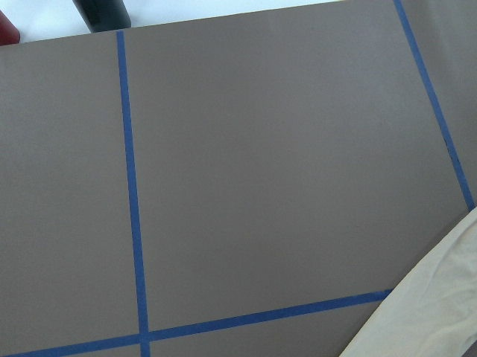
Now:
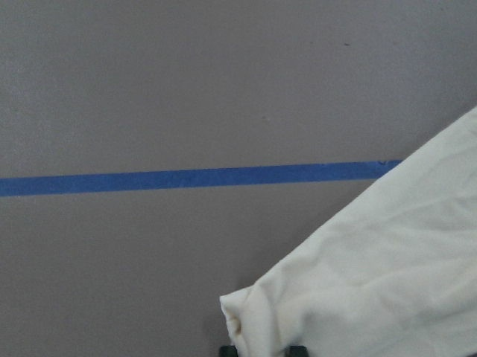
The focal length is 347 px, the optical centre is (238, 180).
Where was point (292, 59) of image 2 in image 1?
[332, 237]
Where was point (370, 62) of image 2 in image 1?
[371, 234]
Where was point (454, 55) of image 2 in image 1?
[412, 225]
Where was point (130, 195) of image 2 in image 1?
[267, 322]
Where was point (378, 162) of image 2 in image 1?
[380, 290]
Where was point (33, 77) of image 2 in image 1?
[203, 262]
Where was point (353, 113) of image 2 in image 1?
[366, 265]
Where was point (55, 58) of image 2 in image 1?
[212, 249]
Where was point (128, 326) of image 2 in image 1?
out of view
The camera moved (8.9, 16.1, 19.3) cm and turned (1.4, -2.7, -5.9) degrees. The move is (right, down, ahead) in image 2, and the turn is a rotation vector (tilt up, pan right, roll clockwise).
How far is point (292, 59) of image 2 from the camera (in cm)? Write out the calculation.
In image 1: (332, 237)
Lens distortion: small
With the camera's turn undone = (332, 237) rotated by (-1.4, 2.7, 5.9) degrees = (343, 257)
Shift in y = 257 - 59 = 198 px
Pixels from centre = 257 - 180 = 77 px
Depth = (focal length × move down - pixels from centre × move ahead) / shift = (347 × 16.1 - 77 × 19.3) / 198 = (5586.7 - 1486.1) / 198 = 4100.6 / 198 = 20.7 cm
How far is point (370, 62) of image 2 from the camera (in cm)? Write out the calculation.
In image 1: (371, 234)
Lens distortion: small
With the camera's turn undone = (371, 234) rotated by (-1.4, 2.7, 5.9) degrees = (384, 258)
Shift in y = 258 - 62 = 196 px
Pixels from centre = 258 - 180 = 78 px
Depth = (focal length × move down - pixels from centre × move ahead) / shift = (347 × 16.1 - 78 × 19.3) / 196 = (5586.7 - 1505.4) / 196 = 4081.3 / 196 = 20.8 cm
